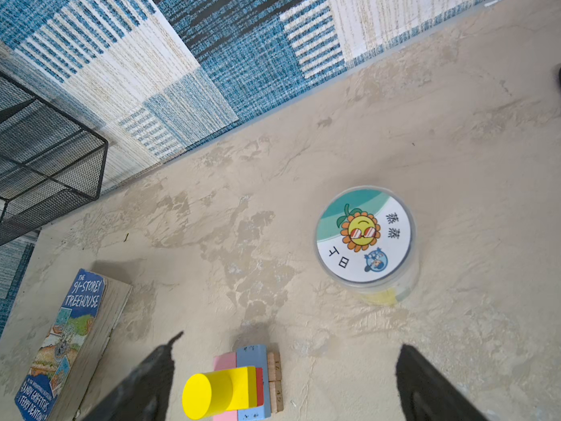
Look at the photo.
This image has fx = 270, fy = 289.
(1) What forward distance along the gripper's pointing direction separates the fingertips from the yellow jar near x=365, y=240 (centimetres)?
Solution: 12.2 cm
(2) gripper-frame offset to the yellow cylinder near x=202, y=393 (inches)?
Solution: Left by 2.6 in; down by 5.3 in; forward by 2.9 in
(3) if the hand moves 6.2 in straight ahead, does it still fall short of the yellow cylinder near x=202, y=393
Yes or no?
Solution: No
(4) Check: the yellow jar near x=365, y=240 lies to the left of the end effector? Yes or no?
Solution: No
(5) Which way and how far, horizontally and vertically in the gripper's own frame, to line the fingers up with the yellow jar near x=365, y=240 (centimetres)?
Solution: Right by 6.6 cm; down by 3.0 cm
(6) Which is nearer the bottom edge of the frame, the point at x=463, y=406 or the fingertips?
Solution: The point at x=463, y=406
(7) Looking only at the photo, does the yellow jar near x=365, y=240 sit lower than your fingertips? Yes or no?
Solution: No
